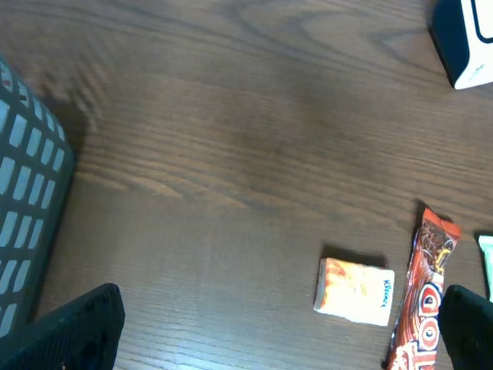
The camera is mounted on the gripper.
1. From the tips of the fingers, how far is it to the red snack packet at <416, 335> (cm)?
30 cm
